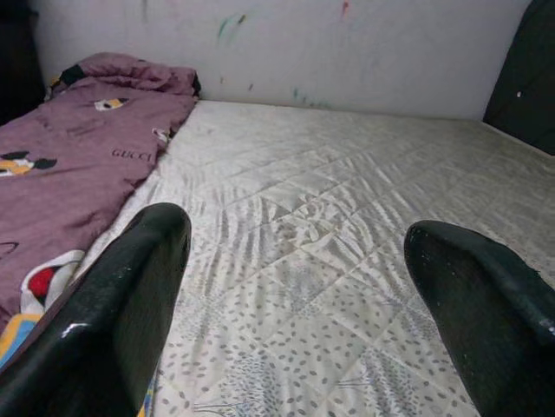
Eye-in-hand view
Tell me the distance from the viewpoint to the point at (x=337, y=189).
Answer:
Its depth is about 798 mm.
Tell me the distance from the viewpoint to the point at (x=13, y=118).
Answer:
Its depth is about 1140 mm.
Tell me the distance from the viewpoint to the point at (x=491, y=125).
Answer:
Its depth is about 1449 mm.
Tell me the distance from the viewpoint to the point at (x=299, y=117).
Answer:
Its depth is about 1294 mm.
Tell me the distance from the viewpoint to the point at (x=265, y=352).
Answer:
Its depth is about 410 mm.
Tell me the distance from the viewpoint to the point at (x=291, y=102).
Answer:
Its depth is about 1435 mm.
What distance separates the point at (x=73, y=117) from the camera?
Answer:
The camera is 957 mm from the point at (x=73, y=117).
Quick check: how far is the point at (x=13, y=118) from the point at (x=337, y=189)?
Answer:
Approximately 1079 mm.
